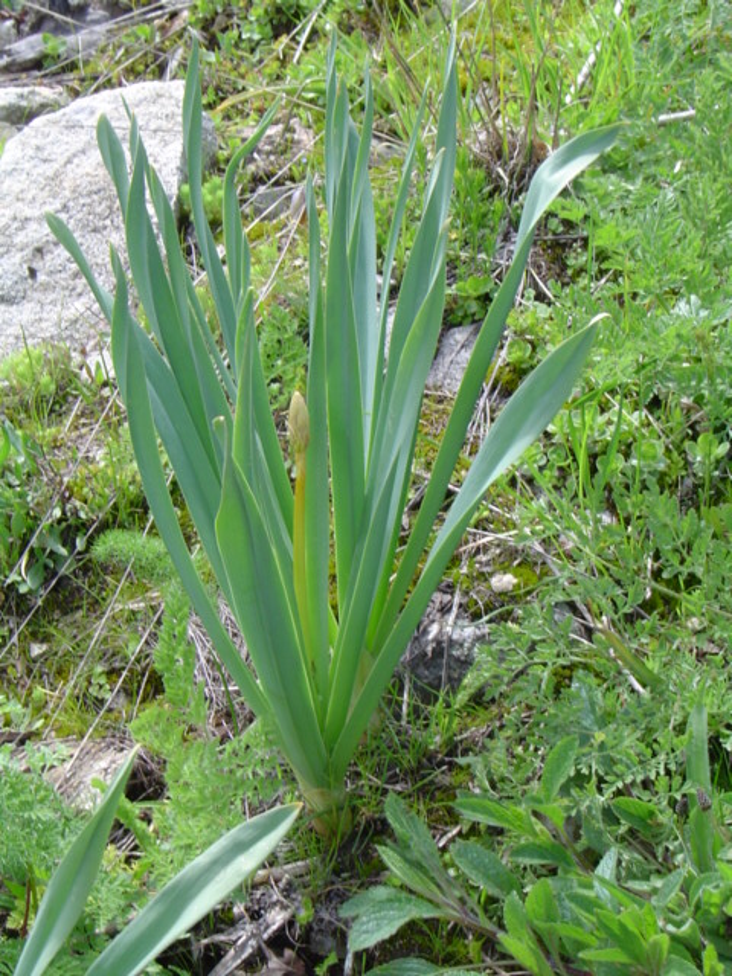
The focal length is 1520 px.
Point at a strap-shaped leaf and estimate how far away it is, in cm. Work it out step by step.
Pixel: (485, 354)
Endpoints: (375, 642), (586, 134)
Span in the image = √((586 - 375)² + (642 - 134)²) = 550 px
Physical span ≈ 29.9 cm
Depth = focal length × physical span / span in the image = 1520 × 29.9 / 550 = 82.6 cm
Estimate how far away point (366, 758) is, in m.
0.94
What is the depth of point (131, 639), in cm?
106.8
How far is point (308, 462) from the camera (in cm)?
85.0
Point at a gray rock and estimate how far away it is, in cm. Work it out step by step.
Pixel: (443, 644)
Endpoints: (427, 688), (458, 600)
Span in the image = √((458 - 427)² + (688 - 600)²) = 93 px
Physical span ≈ 6.2 cm
Depth = focal length × physical span / span in the image = 1520 × 6.2 / 93 = 101.3 cm
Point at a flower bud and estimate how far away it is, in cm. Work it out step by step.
Pixel: (298, 424)
Endpoints: (296, 391), (299, 453)
Span in the image = √((299 - 296)² + (453 - 391)²) = 62 px
Physical span ≈ 3.3 cm
Depth = focal length × physical span / span in the image = 1520 × 3.3 / 62 = 80.9 cm
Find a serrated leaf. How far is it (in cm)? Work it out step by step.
Pixel: (383, 915)
Endpoints: (351, 926), (429, 902)
Span in the image = √((429 - 351)² + (926 - 902)²) = 82 px
Physical span ≈ 4.4 cm
Depth = focal length × physical span / span in the image = 1520 × 4.4 / 82 = 81.6 cm
